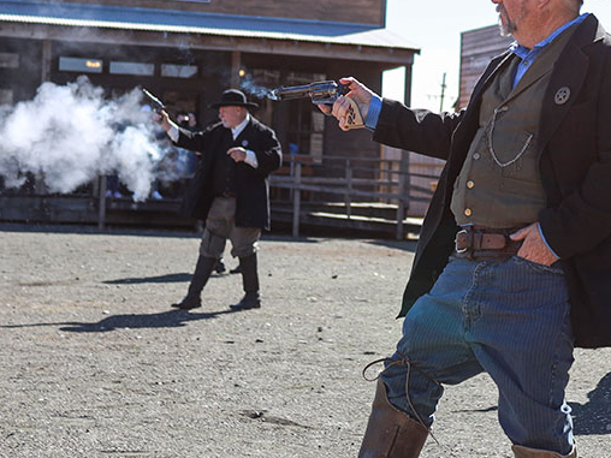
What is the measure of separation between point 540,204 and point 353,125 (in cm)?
84

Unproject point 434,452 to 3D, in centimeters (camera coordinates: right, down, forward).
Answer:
(55, 96, 538)

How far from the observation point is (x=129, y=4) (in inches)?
1090

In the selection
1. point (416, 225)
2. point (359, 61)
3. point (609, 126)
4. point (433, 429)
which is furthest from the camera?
point (359, 61)

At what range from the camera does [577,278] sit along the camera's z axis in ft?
11.6

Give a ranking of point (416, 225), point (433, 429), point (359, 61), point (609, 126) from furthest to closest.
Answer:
point (359, 61), point (416, 225), point (433, 429), point (609, 126)

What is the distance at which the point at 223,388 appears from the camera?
22.9 feet

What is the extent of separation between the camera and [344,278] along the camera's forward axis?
14185 millimetres

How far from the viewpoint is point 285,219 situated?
2366 cm

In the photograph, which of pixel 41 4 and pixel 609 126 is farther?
pixel 41 4

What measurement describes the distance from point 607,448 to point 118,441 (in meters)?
2.13

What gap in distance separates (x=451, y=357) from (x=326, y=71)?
80.3 ft

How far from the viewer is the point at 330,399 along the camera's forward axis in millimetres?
6666

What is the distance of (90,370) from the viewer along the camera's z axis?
297 inches

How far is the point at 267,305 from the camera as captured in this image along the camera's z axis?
11.2m

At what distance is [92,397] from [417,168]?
2179 cm

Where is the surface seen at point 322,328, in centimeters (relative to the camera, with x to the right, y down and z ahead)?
(14, 76, 970)

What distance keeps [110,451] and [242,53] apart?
68.8 feet

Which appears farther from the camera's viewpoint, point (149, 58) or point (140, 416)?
point (149, 58)

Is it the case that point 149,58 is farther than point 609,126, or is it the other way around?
point 149,58

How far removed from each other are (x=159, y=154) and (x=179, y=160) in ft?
1.84

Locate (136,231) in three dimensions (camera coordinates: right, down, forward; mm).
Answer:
(-2828, 35, 21792)

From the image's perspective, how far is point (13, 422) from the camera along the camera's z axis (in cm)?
602
